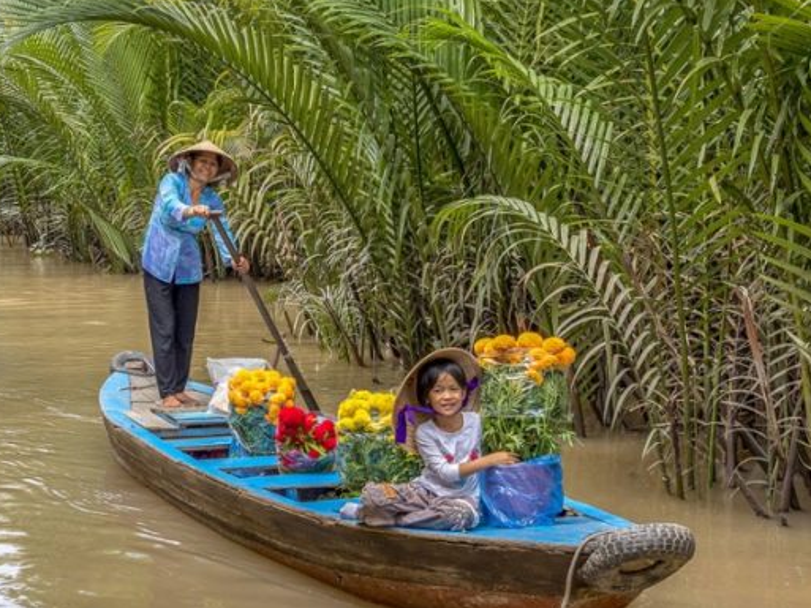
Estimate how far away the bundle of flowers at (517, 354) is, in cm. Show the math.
Opposite edges: (473, 343), (572, 365)
True size ≈ 37.8 cm
Apparent size = √((572 - 473)² + (365 - 343)²) = 101 px
Focal length ≈ 1390 px
Distance from the camera = focal length · true size / apparent size = 1390 · 37.8 / 101 = 520.2 cm
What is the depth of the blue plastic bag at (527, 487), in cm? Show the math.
Opposite edges: (479, 492), (564, 492)
True size ≈ 29.2 cm
Apparent size = 564 - 479 = 85 px
Distance from the camera = focal length · true size / apparent size = 1390 · 29.2 / 85 = 477.5 cm
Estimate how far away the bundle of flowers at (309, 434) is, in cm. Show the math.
Opposite edges: (295, 404), (295, 472)
True size ≈ 29.5 cm
Apparent size = 472 - 404 = 68 px
Distance from the camera = focal length · true size / apparent size = 1390 · 29.5 / 68 = 603.0 cm
